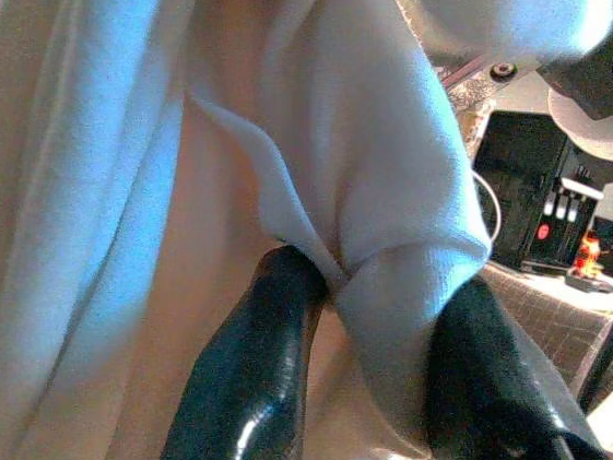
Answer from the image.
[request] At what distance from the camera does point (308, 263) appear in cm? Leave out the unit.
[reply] 8.1
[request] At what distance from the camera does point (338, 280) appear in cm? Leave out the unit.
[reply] 7.9
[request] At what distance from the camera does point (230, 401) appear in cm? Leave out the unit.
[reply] 5.8
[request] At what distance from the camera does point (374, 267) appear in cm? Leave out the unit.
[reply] 7.1
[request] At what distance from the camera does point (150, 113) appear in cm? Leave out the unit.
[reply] 8.1
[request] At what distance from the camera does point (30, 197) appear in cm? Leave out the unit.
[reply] 7.4
